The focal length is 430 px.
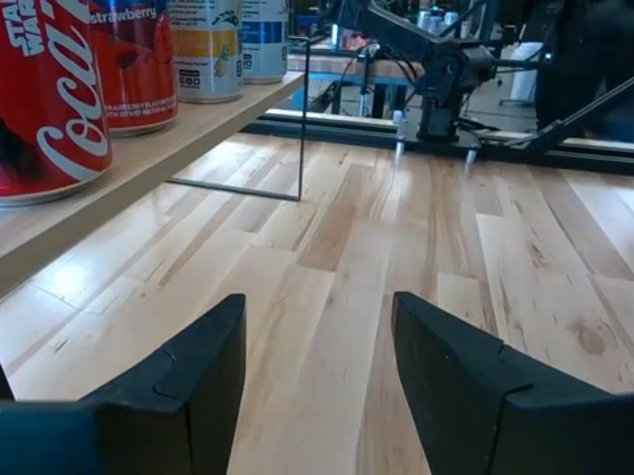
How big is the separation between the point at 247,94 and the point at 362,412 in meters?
0.254

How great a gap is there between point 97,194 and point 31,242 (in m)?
0.039

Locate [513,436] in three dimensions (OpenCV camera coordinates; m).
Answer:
(0.027, 0.028, 0.061)

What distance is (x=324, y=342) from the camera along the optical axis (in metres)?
0.314

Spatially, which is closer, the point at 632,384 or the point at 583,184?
the point at 632,384

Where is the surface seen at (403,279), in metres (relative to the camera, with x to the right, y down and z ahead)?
(0.077, 0.038, 0.393)

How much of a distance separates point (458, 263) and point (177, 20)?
31.9 cm

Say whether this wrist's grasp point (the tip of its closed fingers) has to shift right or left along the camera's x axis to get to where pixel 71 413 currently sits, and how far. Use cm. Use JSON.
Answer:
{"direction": "left", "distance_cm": 2.1}

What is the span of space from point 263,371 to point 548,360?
202 millimetres

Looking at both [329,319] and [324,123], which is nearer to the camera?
[329,319]

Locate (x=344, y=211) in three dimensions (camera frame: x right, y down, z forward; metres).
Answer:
(0.030, -0.030, 0.508)

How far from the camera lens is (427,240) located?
458 mm

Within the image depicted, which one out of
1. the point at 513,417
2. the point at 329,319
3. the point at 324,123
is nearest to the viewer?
the point at 513,417

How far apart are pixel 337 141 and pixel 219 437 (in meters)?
0.693

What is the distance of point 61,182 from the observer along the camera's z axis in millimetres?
154

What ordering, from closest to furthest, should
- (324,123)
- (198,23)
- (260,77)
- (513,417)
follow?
(513,417) → (198,23) → (260,77) → (324,123)

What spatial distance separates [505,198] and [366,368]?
365mm

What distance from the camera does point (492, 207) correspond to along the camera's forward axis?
53.7cm

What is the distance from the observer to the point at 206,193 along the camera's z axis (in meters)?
0.531

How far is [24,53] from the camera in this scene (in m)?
0.130

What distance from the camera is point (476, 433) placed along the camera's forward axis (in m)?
0.071

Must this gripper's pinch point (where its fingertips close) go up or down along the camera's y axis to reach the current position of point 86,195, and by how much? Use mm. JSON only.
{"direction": "up", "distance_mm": 37}

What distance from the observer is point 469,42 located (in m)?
0.630

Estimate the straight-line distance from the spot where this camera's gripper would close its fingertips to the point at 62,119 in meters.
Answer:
0.118

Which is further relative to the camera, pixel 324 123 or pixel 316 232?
pixel 324 123

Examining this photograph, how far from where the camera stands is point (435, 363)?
0.271 ft

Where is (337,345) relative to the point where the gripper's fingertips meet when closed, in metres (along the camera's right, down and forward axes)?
(0.013, 0.059, 0.204)
